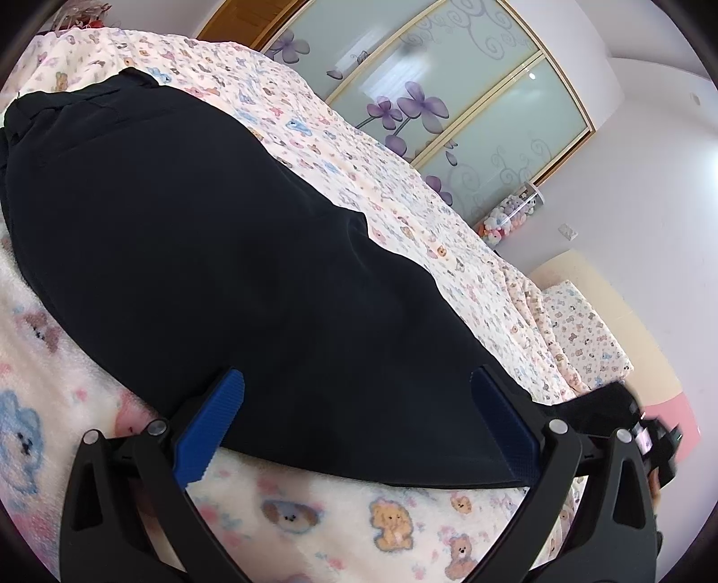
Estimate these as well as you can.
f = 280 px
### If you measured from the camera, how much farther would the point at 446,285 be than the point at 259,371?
34.2 cm

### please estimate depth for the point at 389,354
18.3 cm

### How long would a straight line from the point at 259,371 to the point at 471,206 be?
245.8 cm

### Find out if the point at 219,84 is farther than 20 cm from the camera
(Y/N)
Y

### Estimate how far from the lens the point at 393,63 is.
150.1 cm

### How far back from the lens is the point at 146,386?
7.6 cm

